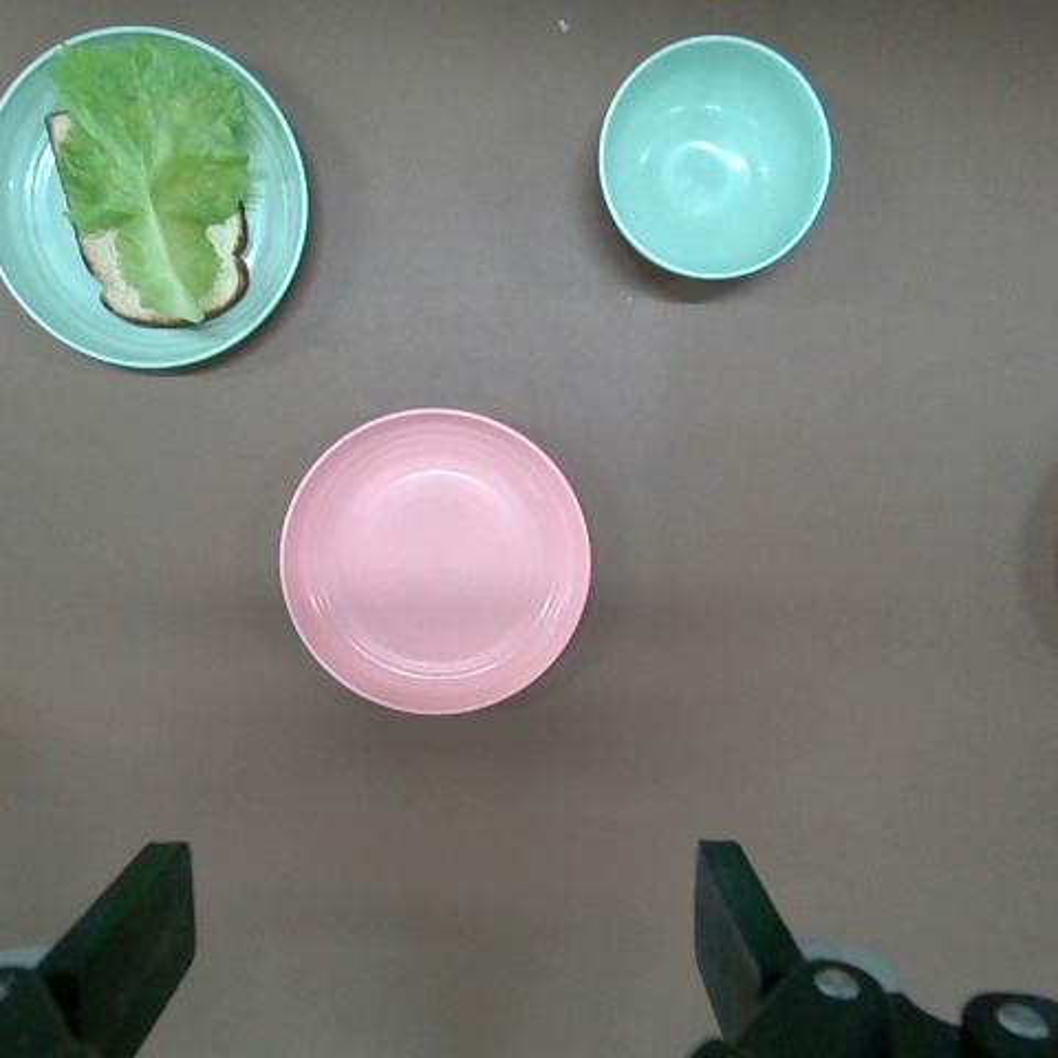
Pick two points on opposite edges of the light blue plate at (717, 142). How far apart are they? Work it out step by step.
True size ~ 13.8 cm
Endpoints: (600, 157), (829, 157)
Size in pixels = 829 - 600 = 229 px
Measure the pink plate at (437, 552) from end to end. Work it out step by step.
True size ~ 19.8 cm
Endpoints: (281, 562), (589, 562)
Size in pixels = 589 - 281 = 308 px
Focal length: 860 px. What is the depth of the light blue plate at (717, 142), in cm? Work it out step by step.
Depth = focal length * true size / size in pixels = 860 * 13.8 / 229 = 51.8 cm
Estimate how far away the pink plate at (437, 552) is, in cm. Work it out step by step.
Depth = focal length * true size / size in pixels = 860 * 19.8 / 308 = 55.3 cm
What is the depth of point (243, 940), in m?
0.606
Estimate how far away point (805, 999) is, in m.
0.102
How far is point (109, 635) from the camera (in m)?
0.579
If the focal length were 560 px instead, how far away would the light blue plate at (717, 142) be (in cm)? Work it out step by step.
Depth = focal length * true size / size in pixels = 560 * 13.8 / 229 = 33.7 cm
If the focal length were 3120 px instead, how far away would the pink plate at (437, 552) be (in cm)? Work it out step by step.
Depth = focal length * true size / size in pixels = 3120 * 19.8 / 308 = 200.6 cm
